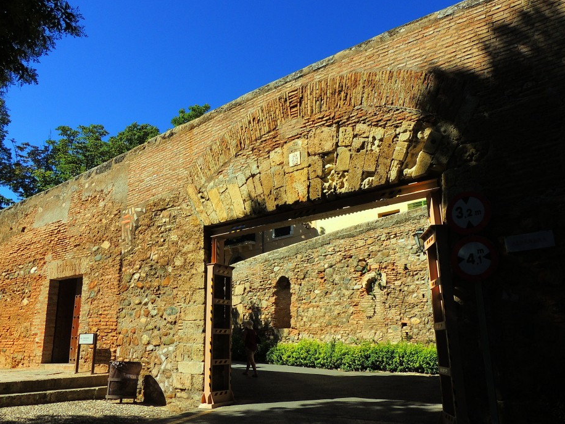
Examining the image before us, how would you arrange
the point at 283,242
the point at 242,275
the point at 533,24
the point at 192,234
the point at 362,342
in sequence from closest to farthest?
the point at 533,24 < the point at 192,234 < the point at 362,342 < the point at 242,275 < the point at 283,242

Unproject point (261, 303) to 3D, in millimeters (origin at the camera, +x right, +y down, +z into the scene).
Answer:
(-767, 3410, 16944)

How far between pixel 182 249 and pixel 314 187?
260cm

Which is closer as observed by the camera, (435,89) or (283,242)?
(435,89)

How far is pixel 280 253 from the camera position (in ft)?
55.7

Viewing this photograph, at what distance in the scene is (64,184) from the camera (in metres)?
10.5

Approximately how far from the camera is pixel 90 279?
29.1 feet

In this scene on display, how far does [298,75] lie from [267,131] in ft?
2.94

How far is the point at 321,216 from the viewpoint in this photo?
673 cm

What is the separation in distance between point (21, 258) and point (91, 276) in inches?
141

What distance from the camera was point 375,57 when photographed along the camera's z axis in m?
5.88

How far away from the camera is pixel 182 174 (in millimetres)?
7651

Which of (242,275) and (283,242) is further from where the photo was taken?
(283,242)

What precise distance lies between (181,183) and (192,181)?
0.96ft

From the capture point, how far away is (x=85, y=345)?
853 centimetres

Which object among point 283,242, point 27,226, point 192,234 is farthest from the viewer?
point 283,242

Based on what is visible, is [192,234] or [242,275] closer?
[192,234]

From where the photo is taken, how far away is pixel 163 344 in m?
7.17

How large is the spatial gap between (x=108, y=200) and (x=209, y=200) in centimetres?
302

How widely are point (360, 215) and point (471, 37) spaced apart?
660 inches

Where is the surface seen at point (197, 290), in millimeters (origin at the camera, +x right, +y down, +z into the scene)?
(-1301, 1201, 6986)

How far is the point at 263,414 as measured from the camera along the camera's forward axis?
18.4ft

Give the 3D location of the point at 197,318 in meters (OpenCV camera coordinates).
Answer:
(-1.29, 1.61, 6.87)
